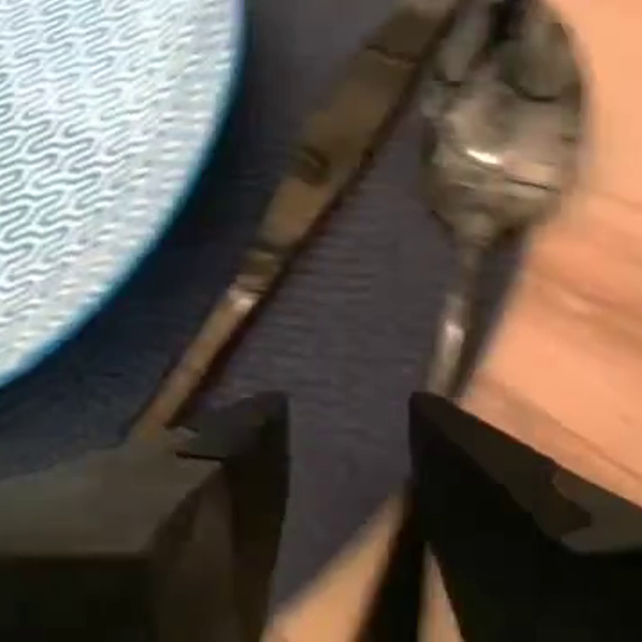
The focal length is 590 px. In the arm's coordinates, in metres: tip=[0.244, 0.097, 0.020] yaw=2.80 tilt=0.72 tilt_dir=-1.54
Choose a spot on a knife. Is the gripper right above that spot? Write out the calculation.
Knife: pixel (347, 126)
Spot straight below the gripper: (381, 437)
Gap right in the image ≈ -0.006 m
Gap up in the image ≈ 0.084 m
Image right, in the arm's axes = (cos(yaw), sin(yaw)) = (cos(2.80), sin(2.80)) = (-0.942, 0.335)
Image up, in the arm's axes = (-sin(yaw), cos(yaw)) = (-0.335, -0.942)
Move = gap right · image right + gap up · image up = -0.006 · (-0.942, 0.335) + 0.084 · (-0.335, -0.942) = (-0.022, -0.081) m
Goal = tip + move = (0.244, 0.097) + (-0.022, -0.081) = (0.222, 0.016) m
Distance to move = √((-0.022)² + (-0.081)²) = 0.084 m
Lined up (within 0.02 m)? 0.084 ≥ 0.02, so no
